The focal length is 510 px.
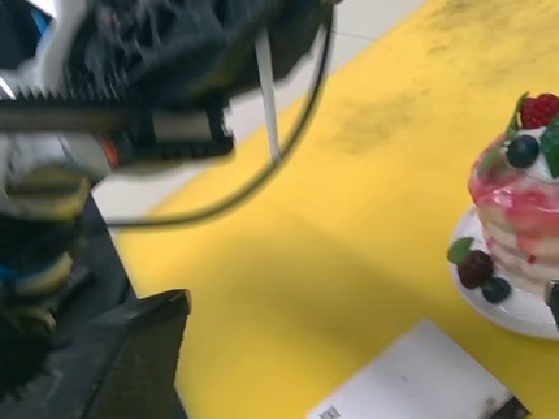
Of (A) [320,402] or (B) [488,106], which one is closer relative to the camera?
(A) [320,402]

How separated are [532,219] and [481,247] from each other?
0.202ft

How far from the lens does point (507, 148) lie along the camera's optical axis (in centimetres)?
22.3

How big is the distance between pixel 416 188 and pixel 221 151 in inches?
8.45

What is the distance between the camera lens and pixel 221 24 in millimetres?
141

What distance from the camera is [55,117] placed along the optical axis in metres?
0.140

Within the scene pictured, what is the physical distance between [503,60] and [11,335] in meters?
0.407

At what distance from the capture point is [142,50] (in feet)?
0.471

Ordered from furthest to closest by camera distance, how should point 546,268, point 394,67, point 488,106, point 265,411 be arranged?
1. point 394,67
2. point 488,106
3. point 265,411
4. point 546,268

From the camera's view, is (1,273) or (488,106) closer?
(1,273)

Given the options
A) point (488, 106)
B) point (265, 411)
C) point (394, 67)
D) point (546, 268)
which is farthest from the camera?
point (394, 67)

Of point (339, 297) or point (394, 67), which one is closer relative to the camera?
point (339, 297)

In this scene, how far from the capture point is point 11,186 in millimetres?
254

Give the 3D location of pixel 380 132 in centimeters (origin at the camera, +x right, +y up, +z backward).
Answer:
(8.3, 6.3, -41.4)

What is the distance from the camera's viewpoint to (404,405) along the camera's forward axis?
23.1cm

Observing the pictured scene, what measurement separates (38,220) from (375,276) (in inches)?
7.47

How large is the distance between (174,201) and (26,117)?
1.086ft

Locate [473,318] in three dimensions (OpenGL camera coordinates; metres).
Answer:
(0.102, -0.057, -0.255)

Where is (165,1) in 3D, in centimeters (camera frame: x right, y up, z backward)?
(-3.0, 5.5, -14.2)

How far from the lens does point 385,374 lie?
0.818 ft

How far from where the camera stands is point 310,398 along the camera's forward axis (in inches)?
10.22

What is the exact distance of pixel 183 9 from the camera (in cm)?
14.2

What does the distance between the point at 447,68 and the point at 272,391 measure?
1.041ft
